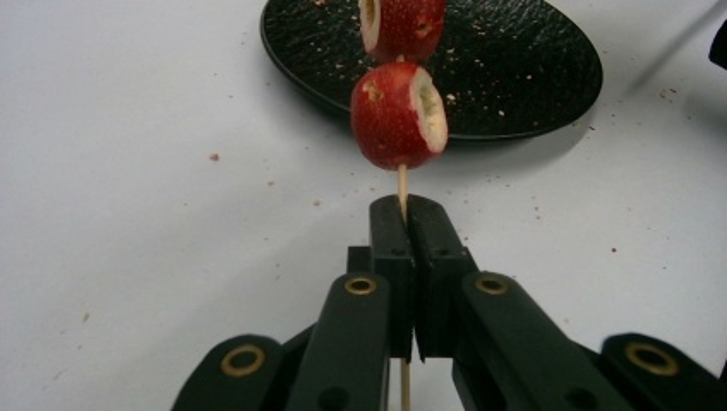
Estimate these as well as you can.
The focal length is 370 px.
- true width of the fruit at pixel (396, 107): 0.024 m
